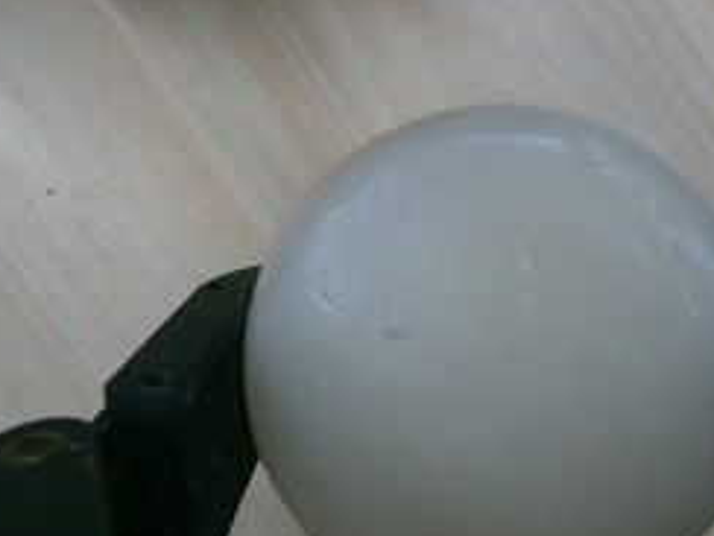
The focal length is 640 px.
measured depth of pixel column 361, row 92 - 15.8 centimeters
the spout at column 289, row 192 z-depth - Not in this picture
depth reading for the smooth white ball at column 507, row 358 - 6.9 centimeters
